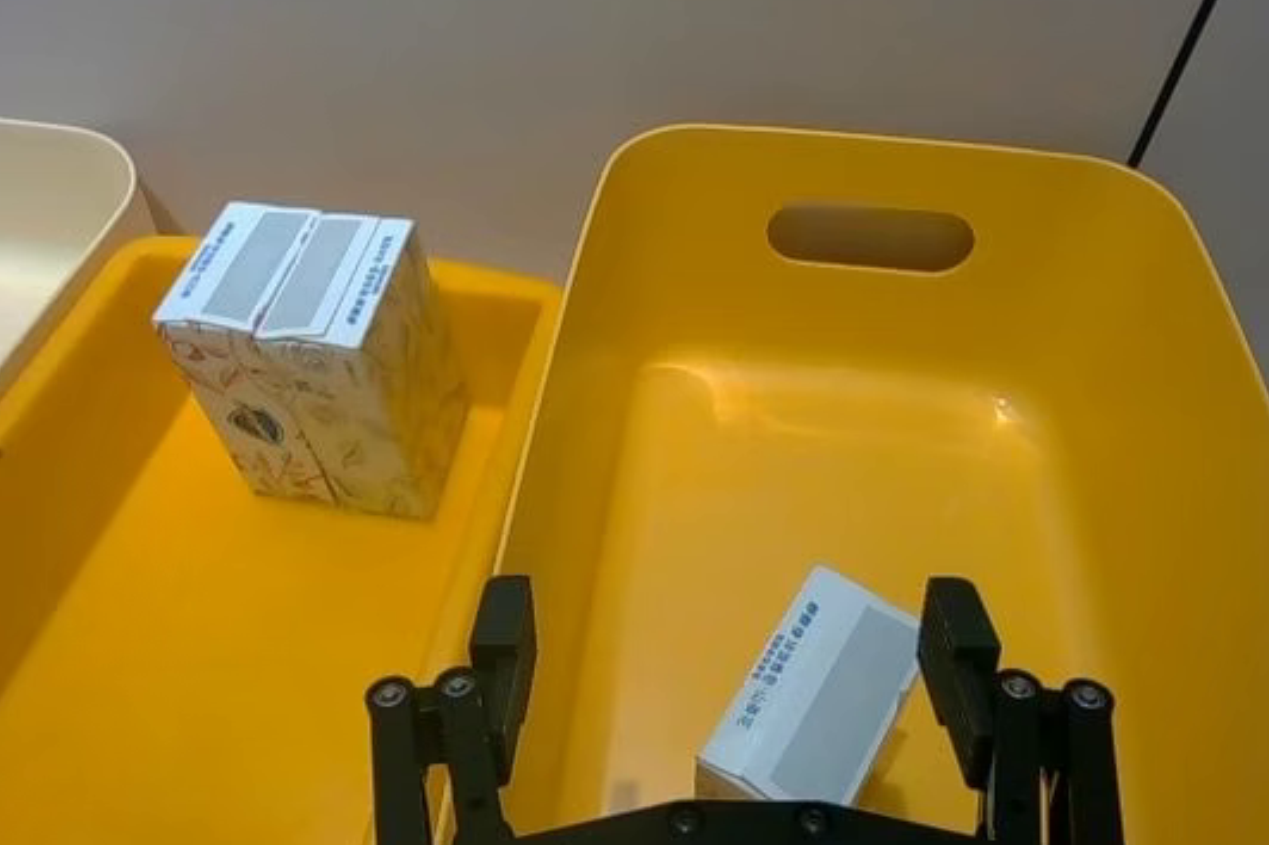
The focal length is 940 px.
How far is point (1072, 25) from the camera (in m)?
0.307
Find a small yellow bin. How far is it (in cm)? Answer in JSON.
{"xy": [898, 361], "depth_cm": 41.1}
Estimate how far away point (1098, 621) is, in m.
0.340
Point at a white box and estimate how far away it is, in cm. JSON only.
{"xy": [351, 337], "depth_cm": 28.7}
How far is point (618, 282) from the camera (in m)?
0.355
